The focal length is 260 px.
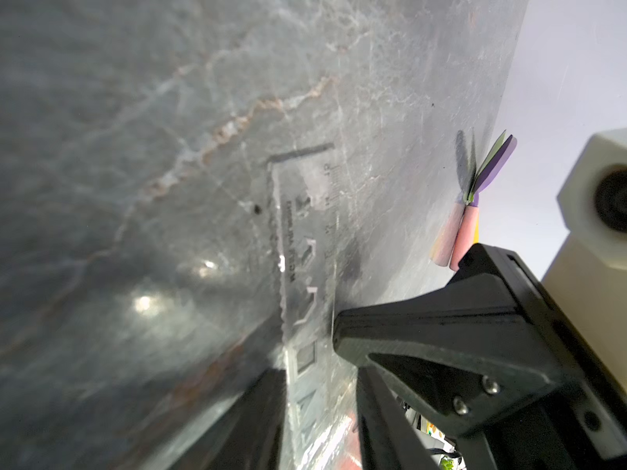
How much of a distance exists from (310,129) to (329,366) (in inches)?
4.42

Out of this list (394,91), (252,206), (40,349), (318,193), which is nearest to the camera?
(40,349)

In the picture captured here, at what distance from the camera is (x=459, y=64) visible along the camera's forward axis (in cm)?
17.6

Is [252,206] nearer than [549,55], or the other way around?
[252,206]

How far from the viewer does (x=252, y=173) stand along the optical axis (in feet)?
0.207

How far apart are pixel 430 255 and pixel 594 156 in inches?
8.64

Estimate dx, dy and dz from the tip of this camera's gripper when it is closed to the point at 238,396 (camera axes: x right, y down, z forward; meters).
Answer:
(-0.024, -0.002, -0.012)

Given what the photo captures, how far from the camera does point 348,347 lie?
109 millimetres

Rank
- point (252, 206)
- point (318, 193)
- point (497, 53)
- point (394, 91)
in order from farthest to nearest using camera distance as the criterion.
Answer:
point (497, 53), point (394, 91), point (318, 193), point (252, 206)

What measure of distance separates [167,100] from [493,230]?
0.591 metres

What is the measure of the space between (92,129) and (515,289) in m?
0.138

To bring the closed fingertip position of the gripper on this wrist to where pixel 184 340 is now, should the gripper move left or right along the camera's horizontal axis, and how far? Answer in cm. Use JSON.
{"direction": "left", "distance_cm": 3.0}

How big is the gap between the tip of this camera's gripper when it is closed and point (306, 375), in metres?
0.024

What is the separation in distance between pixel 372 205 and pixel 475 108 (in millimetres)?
217

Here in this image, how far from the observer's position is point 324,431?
0.523 ft

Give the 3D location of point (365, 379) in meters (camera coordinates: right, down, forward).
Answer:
(0.017, 0.044, 0.086)

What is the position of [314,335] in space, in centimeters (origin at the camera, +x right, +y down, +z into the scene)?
(0.1, 4.0, 11.3)

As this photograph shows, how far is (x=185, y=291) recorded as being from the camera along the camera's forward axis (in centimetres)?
5.7

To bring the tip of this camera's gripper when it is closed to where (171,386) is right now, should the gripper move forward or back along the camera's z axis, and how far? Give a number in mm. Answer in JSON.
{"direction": "back", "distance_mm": 34}

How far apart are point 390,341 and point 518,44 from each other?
19.94 inches

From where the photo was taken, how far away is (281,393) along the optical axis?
88mm

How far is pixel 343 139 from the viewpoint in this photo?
0.090 meters

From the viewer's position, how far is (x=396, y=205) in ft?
0.500

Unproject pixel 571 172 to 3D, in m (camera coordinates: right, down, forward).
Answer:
(0.079, -0.018, 0.080)

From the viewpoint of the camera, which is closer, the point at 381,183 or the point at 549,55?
the point at 381,183

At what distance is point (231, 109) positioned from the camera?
5.4 cm
